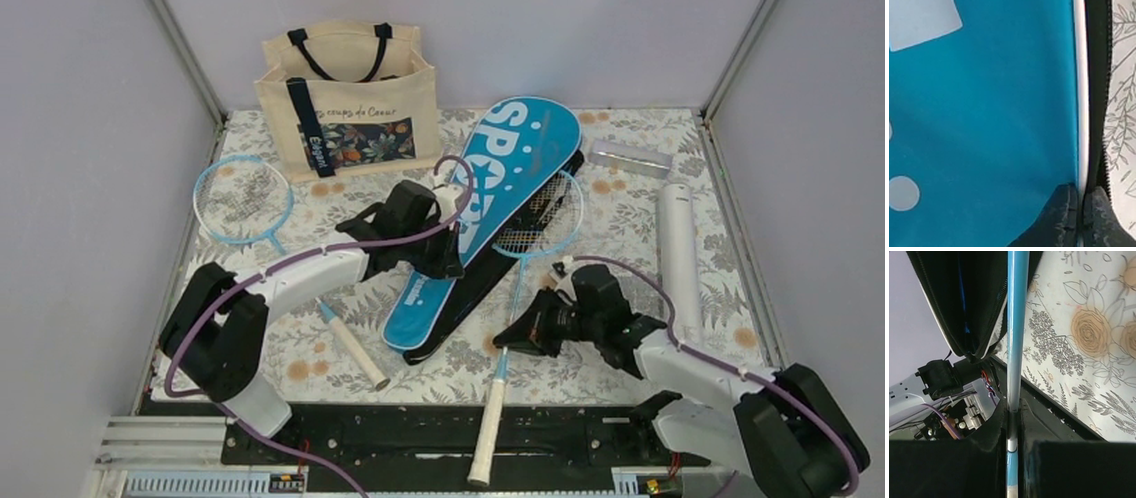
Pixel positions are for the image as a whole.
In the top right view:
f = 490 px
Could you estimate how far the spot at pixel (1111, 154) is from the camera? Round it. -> 25 centimeters, roughly.
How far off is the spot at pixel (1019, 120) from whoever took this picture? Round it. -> Estimated at 14 centimeters.
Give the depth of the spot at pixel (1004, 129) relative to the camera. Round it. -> 14 centimeters or so.
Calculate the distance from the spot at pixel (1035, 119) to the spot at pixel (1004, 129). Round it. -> About 1 centimeter.
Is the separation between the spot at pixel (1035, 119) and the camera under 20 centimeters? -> Yes
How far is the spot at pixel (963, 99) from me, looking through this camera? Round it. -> The spot at pixel (963, 99) sits about 14 centimeters away.
